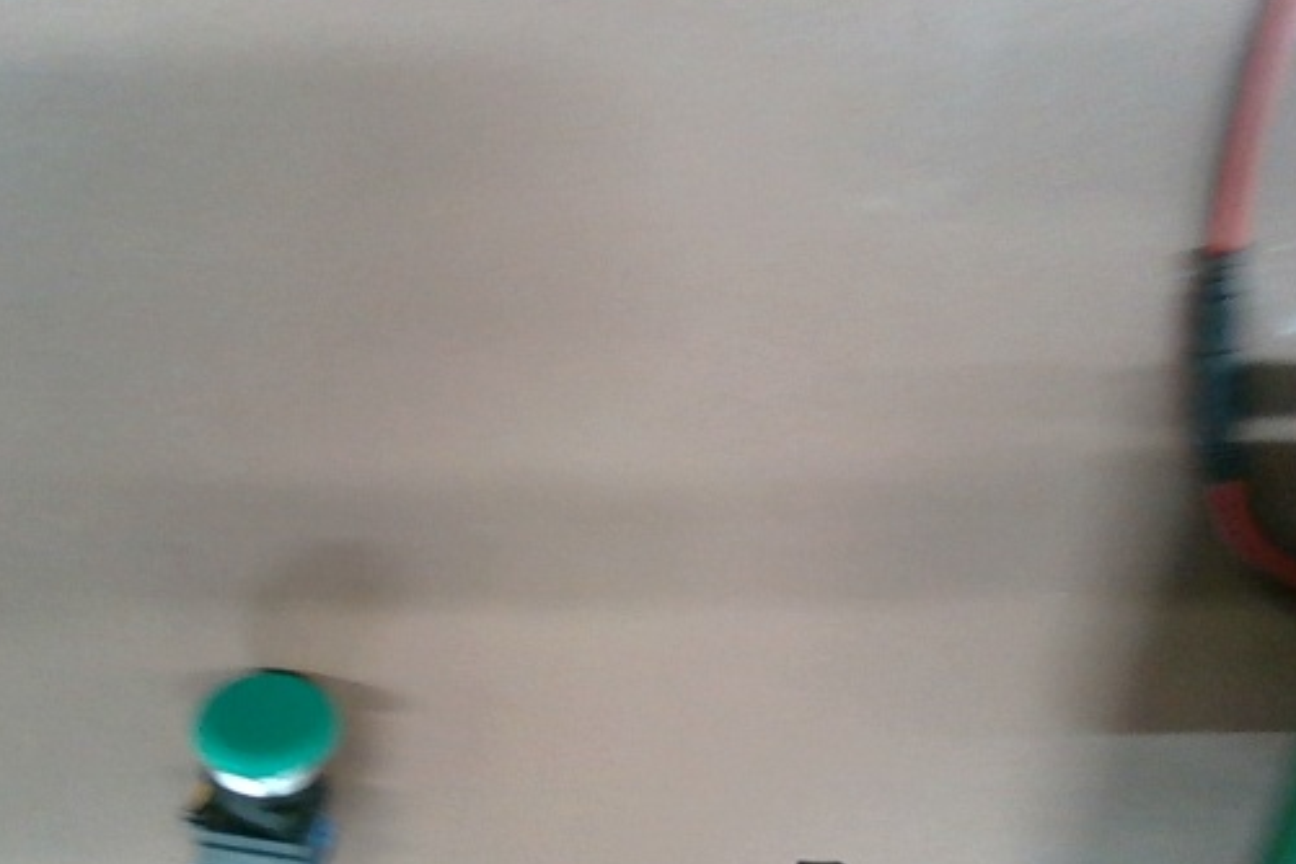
Question: Does a 20 millimetres opening suffice to grasp the green button located at column 267, row 725 across its width? Yes or no?
Answer: no

Question: How far into the scene is the green button located at column 267, row 725, counting from the camera? Reply in plain English.
Answer: That's 277 millimetres.

